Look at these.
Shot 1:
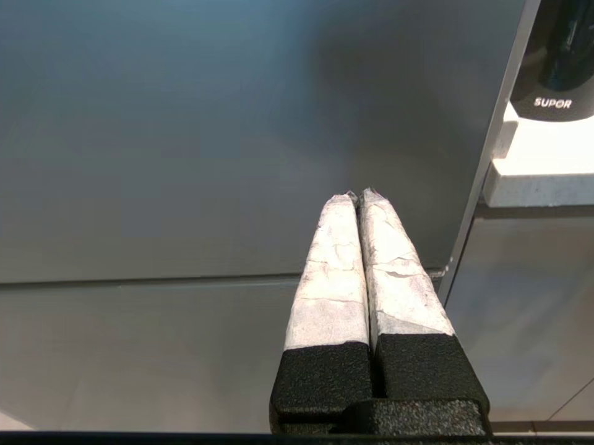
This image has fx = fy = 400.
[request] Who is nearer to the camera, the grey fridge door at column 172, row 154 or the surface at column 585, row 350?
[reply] The grey fridge door at column 172, row 154
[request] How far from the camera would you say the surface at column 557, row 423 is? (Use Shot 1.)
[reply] 88.6 centimetres
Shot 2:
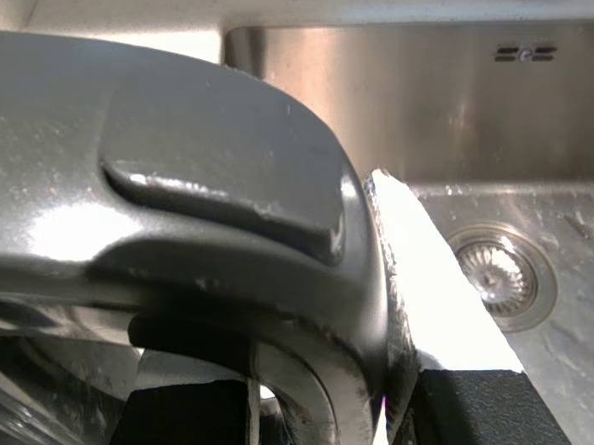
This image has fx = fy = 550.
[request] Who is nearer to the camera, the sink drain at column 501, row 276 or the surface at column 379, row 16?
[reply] The surface at column 379, row 16
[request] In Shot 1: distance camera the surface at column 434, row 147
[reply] 25.1 centimetres
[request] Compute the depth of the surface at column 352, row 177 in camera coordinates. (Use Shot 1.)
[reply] 26.9 centimetres
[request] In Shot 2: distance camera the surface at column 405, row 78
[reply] 47.9 centimetres
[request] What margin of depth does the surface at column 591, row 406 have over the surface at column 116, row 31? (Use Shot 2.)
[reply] 7.6 centimetres
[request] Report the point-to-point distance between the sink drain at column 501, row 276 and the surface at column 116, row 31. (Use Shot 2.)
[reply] 41.7 centimetres
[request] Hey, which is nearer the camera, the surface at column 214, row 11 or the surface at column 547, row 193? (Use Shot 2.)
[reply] The surface at column 214, row 11
